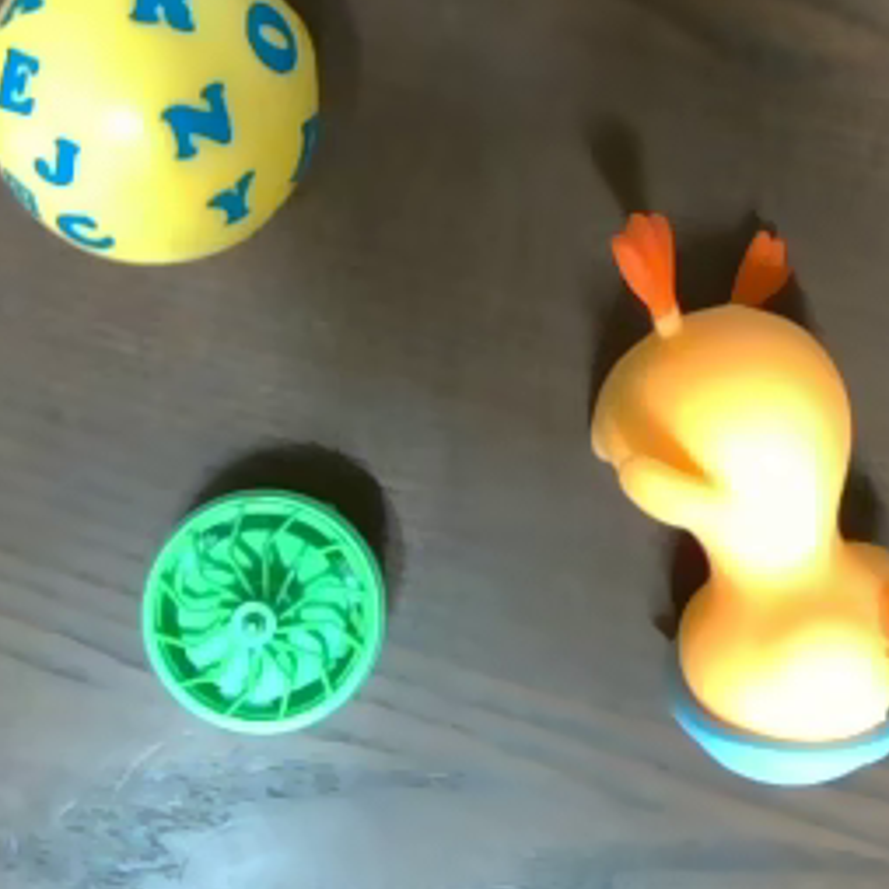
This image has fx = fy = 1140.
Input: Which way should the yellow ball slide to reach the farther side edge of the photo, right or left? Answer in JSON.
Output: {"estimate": "right"}
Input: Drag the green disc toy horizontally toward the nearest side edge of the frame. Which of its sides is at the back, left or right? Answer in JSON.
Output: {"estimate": "right"}
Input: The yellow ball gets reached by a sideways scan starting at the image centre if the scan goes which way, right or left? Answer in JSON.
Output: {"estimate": "left"}
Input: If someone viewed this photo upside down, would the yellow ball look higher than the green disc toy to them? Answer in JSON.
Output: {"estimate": "no"}
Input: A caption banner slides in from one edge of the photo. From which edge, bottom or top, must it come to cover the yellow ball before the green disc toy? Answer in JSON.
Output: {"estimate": "top"}
